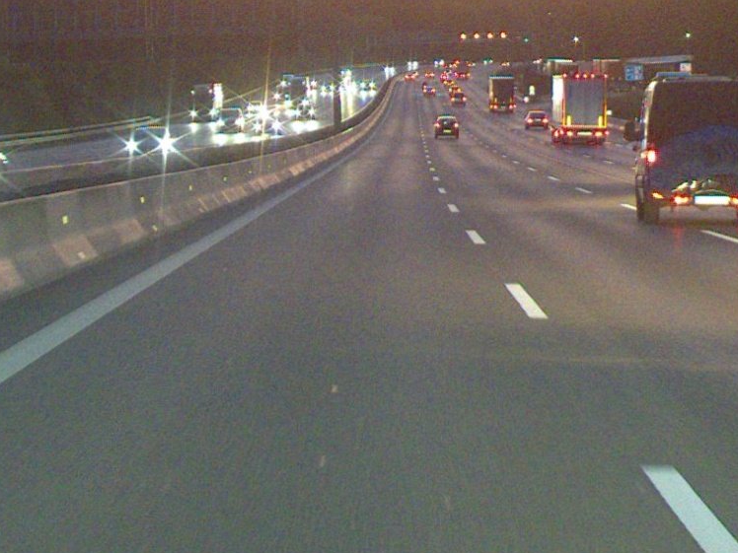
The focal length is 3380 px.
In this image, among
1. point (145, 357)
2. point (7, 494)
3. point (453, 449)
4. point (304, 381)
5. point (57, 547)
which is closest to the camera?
point (57, 547)

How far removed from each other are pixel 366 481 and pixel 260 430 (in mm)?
2348

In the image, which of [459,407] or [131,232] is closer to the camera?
[459,407]

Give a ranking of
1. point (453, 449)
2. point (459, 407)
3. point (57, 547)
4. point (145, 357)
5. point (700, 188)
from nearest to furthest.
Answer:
point (57, 547) < point (453, 449) < point (459, 407) < point (145, 357) < point (700, 188)

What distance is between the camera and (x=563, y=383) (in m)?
19.2

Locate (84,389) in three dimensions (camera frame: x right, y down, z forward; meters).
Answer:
(-1.56, 0.61, 18.56)

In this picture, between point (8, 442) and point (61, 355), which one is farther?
point (61, 355)

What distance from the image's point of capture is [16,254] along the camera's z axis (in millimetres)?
29355

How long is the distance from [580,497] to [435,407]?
417cm

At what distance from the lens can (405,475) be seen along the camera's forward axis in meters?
14.3

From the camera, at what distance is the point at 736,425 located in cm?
1658

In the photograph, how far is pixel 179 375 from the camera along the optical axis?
19.6 metres

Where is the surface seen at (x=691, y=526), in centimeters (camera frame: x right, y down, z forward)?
(118, 91, 1242)

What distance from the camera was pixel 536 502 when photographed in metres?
13.3

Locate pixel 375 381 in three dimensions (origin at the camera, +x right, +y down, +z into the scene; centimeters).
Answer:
(4, 60, 1927)

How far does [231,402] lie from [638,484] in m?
4.38

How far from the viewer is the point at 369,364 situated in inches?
806

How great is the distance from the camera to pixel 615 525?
12.5 metres

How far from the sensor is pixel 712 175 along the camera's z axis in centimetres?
5181

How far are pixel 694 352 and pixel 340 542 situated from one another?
9.84m

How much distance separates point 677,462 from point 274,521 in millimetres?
2696

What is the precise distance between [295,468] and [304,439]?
1304mm

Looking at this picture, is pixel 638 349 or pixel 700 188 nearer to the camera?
pixel 638 349
